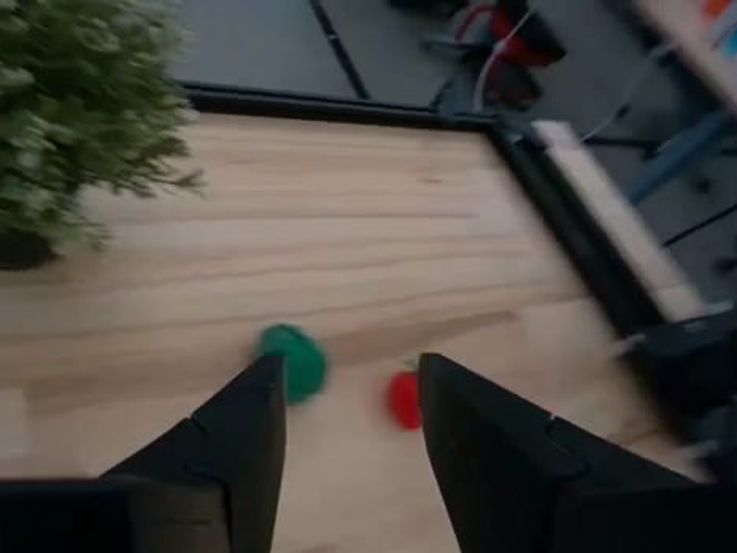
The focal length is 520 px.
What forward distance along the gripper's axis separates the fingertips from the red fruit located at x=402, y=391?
Roughly 0.230m ahead of the tips.

